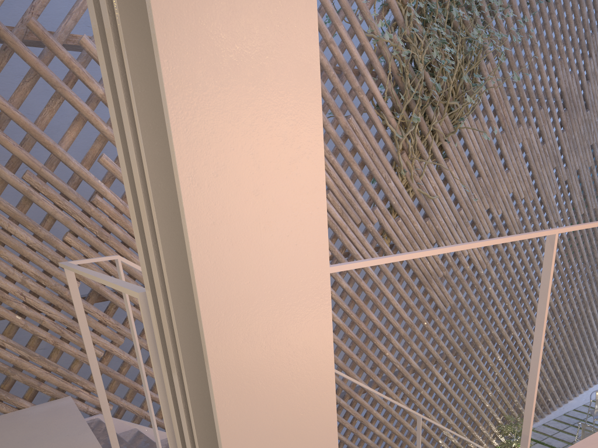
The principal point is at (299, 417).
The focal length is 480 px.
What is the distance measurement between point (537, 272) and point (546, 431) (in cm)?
136

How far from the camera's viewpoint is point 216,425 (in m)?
0.49

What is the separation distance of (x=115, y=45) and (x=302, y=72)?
6.6 inches

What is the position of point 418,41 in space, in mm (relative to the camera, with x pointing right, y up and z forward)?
(578, 1820, 2327)

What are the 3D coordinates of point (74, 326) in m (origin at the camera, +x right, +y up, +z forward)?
(-0.77, 0.31, 1.64)

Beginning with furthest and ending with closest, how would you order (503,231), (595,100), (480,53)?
(595,100) → (503,231) → (480,53)

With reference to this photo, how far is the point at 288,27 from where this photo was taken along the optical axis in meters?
0.41

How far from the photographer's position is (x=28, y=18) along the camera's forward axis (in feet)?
4.58

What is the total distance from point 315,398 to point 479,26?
9.29 ft

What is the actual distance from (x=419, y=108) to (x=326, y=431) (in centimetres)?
236

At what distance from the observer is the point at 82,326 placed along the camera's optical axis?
3.50 ft

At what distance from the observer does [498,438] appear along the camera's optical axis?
4056 millimetres

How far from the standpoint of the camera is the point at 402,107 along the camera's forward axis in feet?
7.54

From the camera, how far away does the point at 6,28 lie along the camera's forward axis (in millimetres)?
1328

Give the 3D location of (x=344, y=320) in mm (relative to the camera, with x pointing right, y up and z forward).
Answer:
(238, 507, 2525)

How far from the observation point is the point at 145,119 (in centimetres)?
44

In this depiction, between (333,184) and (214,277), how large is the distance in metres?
1.97

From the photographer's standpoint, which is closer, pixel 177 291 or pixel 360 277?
pixel 177 291

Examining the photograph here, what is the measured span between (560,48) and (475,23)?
1014mm

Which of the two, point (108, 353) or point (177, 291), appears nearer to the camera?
point (177, 291)

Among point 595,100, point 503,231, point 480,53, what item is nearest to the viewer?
point 480,53

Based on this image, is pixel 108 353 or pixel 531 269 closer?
pixel 108 353

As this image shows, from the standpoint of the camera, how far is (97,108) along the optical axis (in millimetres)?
2831
